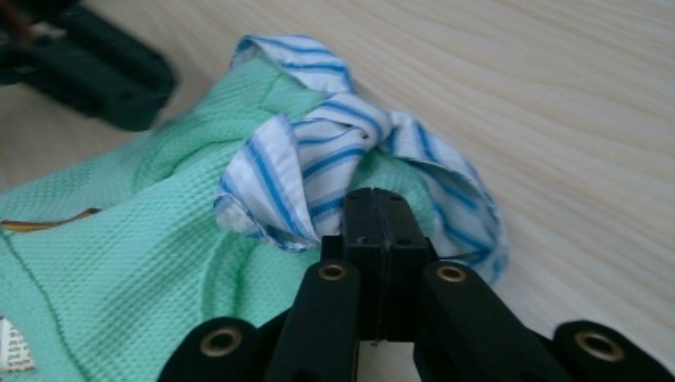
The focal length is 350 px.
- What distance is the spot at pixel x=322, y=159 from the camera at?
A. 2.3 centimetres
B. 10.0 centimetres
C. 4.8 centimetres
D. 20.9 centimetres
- B
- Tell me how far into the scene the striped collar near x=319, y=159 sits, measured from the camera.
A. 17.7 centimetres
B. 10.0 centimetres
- B
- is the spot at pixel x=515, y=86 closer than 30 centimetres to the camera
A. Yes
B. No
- A
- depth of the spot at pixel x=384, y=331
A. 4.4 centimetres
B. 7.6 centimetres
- B
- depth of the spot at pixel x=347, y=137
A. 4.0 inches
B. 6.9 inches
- A
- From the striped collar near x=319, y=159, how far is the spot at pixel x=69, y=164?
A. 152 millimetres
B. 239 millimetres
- A
